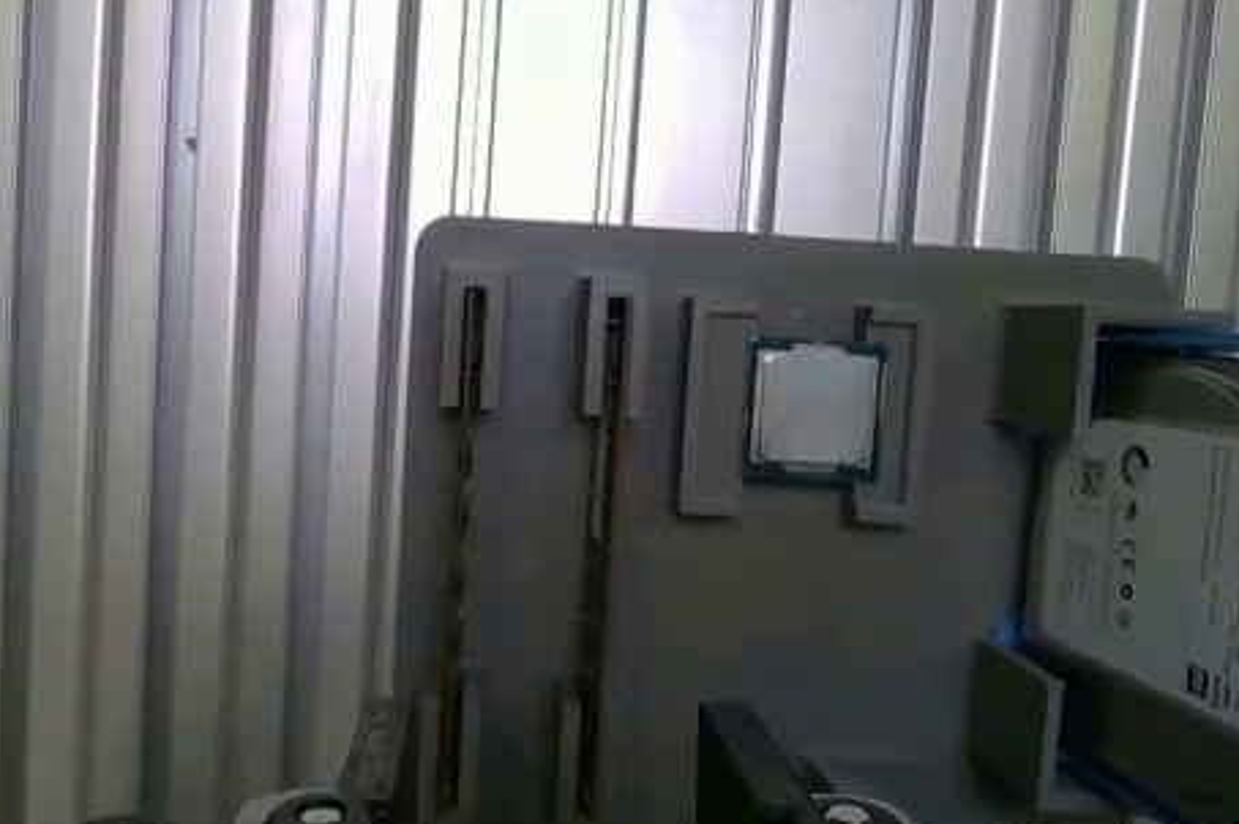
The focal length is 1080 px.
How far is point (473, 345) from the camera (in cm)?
27.8
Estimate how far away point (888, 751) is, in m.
0.299
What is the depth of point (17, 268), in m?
0.292
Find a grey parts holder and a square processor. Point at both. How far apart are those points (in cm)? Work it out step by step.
Grey parts holder: pixel (828, 604), depth ~ 29.5 cm
Square processor: pixel (811, 391), depth ~ 27.9 cm
Offset in the image plane ~ 5.9 cm
Depth offset = 29.5 - 27.9 = 1.6 cm
Straight-line distance = sqrt(offset in the image plane**2 + depth offset**2) = sqrt(5.9**2 + 1.6**2) = 6.1 cm
